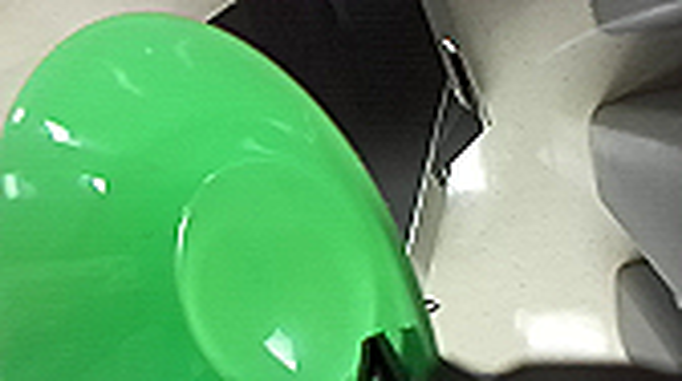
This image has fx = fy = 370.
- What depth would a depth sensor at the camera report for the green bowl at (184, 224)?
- It's roughly 18.3 cm from the lens.
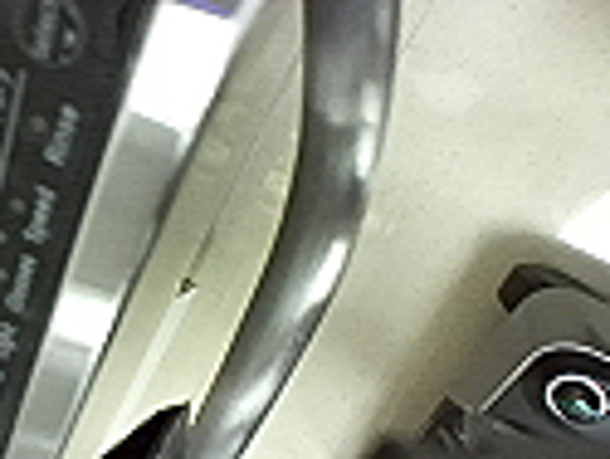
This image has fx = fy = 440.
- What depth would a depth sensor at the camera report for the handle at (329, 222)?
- It's roughly 14.9 cm from the lens.
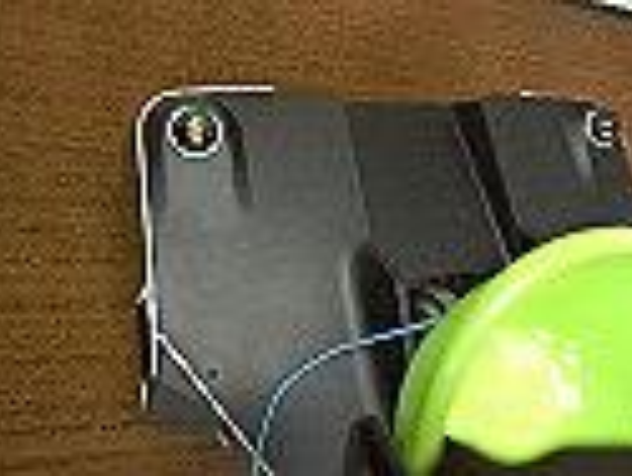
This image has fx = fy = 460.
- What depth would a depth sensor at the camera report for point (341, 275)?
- It's roughly 46.5 cm from the lens.
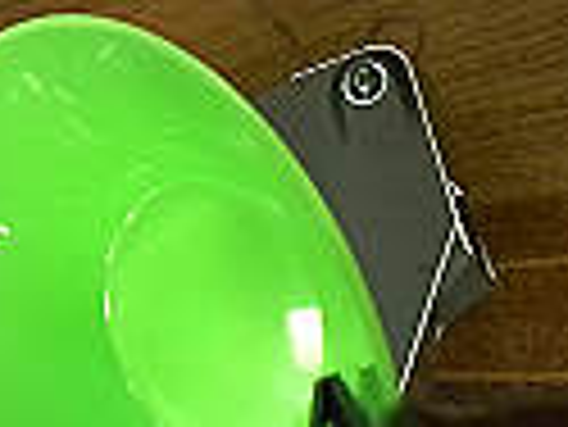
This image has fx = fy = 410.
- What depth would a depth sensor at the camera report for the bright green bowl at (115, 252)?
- It's roughly 18.0 cm from the lens.
